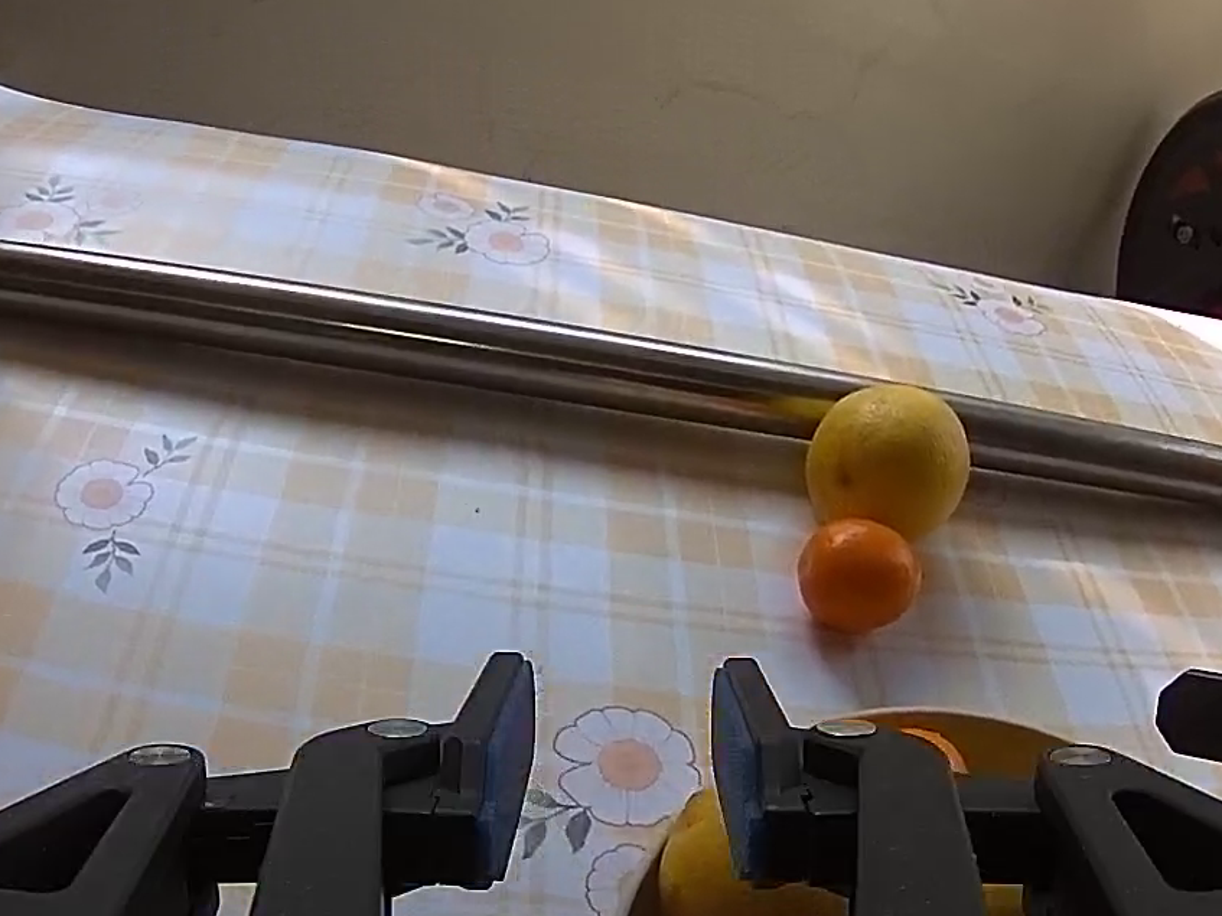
Point to a small orange mandarin. Not visible? Then just say missing.
(x=859, y=573)
I'd like the distance from the camera to the yellow lemon at (x=886, y=456). Not visible? Then just say missing.
34.7 cm
Point to a long metal pole, then give the depth in centimeters. Not visible? Then just say missing.
(x=378, y=315), 37.7 cm
